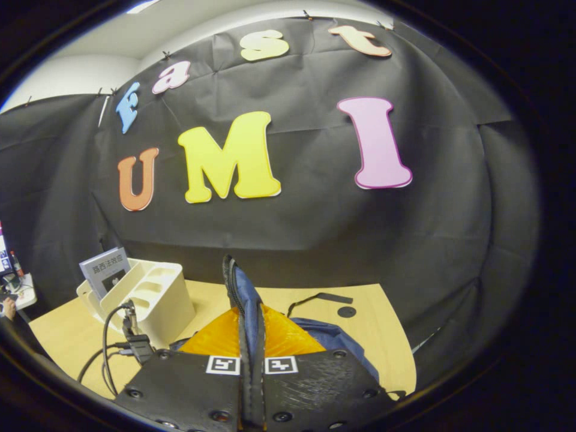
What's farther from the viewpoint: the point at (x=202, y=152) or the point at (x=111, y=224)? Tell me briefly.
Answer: The point at (x=111, y=224) is the more distant one.
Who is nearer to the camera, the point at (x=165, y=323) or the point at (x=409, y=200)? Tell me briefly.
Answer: Going with the point at (x=165, y=323).
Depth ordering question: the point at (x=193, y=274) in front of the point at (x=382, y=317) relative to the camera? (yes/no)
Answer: no
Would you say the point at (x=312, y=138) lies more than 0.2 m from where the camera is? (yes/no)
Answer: yes
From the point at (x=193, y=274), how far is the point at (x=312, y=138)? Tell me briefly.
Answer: I'd say 0.680 m.
